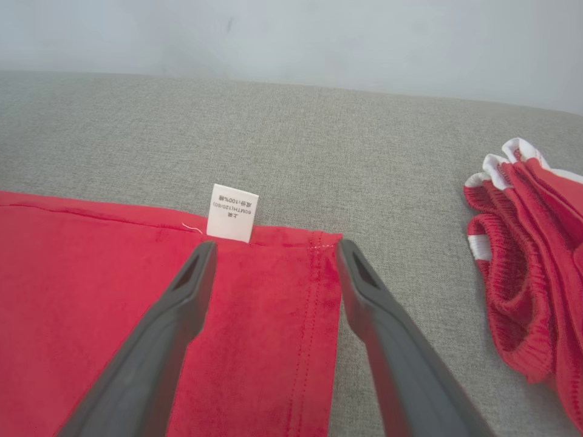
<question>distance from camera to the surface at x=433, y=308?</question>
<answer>6.5 inches.</answer>
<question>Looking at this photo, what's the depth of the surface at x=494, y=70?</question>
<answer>16.2 inches.</answer>
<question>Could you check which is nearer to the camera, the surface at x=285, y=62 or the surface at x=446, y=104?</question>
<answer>The surface at x=446, y=104.</answer>
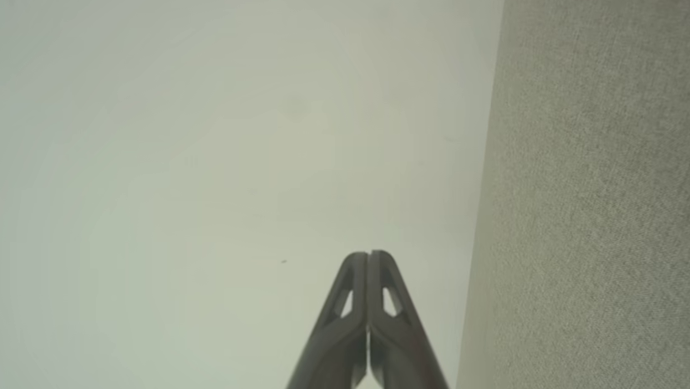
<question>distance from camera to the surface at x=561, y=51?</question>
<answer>10.0 inches.</answer>
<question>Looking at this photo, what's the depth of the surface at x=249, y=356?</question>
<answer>23.1 inches.</answer>
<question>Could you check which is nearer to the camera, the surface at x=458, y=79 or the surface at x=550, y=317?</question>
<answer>The surface at x=550, y=317.</answer>
